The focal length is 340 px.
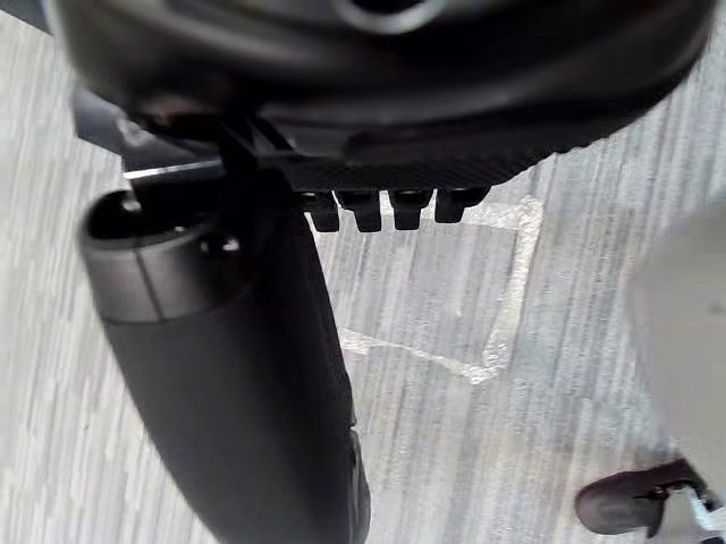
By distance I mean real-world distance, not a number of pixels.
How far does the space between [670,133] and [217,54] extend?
2.092 ft

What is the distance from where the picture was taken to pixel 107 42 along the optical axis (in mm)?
37

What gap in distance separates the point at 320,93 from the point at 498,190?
0.572 meters

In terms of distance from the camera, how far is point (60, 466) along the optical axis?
3.449 feet

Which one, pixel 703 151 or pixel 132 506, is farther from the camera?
pixel 132 506

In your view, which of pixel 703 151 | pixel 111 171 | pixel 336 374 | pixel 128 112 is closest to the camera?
pixel 128 112

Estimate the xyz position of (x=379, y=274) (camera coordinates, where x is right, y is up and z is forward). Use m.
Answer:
(0.018, 0.006, 0.634)

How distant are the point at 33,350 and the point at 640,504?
5.641 feet

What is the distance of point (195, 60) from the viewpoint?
3.8 cm

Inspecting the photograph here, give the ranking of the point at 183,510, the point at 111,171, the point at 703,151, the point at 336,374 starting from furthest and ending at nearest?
the point at 111,171, the point at 183,510, the point at 703,151, the point at 336,374

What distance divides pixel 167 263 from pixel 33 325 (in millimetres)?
1674

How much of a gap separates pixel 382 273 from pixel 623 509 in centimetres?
47.9

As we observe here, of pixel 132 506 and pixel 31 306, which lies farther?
pixel 31 306

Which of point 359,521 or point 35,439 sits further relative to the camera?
point 35,439

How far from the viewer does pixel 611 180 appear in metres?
0.494

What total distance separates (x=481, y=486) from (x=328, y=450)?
57.5 centimetres

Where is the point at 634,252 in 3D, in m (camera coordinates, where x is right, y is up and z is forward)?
(0.367, 0.036, 0.473)

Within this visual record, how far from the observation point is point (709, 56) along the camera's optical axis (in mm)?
456

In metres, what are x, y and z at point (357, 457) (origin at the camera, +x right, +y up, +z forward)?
(-0.003, -0.050, 0.095)

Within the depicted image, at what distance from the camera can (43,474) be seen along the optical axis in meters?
1.096

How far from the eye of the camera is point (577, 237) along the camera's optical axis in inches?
19.88

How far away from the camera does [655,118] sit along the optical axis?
18.87 inches

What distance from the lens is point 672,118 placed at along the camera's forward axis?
470 mm
